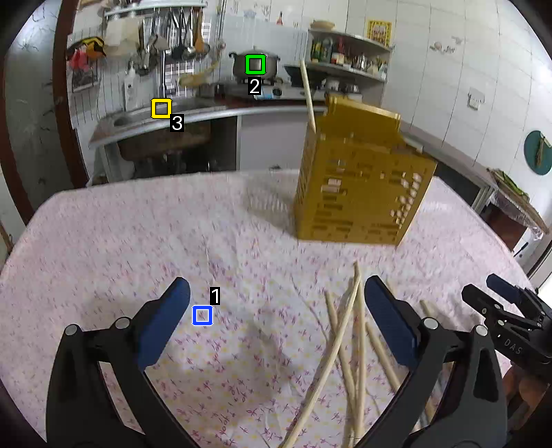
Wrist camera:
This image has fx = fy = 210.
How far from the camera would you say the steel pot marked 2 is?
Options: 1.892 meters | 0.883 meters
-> 0.883 meters
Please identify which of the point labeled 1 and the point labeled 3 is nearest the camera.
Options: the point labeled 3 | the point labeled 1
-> the point labeled 1
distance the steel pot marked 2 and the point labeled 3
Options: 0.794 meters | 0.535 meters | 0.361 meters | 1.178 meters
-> 0.535 meters
